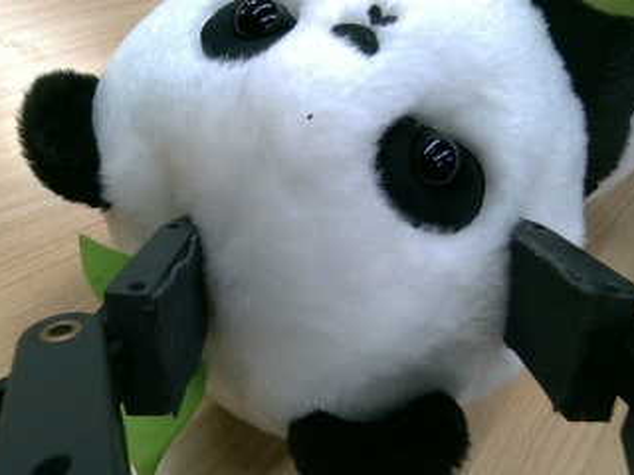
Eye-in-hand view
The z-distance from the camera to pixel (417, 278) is 9 centimeters.
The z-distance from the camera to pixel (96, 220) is 16 centimeters.
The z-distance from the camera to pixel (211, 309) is 10 centimeters.
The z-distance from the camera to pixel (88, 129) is 12 centimeters.
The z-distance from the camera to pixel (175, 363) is 8 centimeters.
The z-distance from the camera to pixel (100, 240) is 16 centimeters.
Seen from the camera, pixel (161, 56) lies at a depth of 10 centimeters.
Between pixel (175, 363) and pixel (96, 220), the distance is 11 centimeters.
